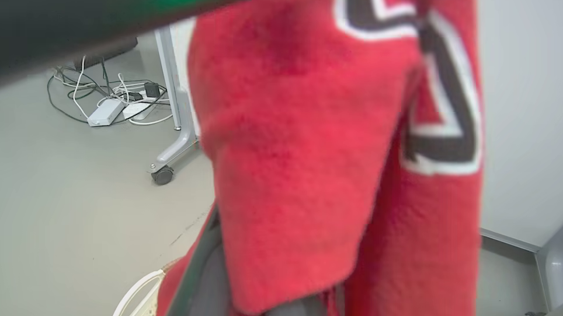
Range to the point at x=143, y=62, in centimeters? Number only. 166.3
How do the point at x=129, y=72 and the point at x=16, y=305 compare, which is closer to the camera? point at x=16, y=305
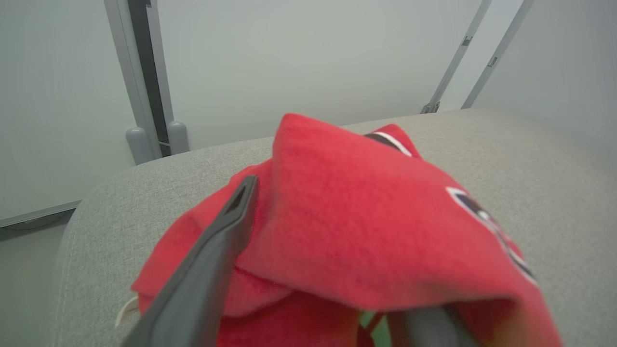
Range to the point at x=89, y=257, in centimeters? Number only. 18.8
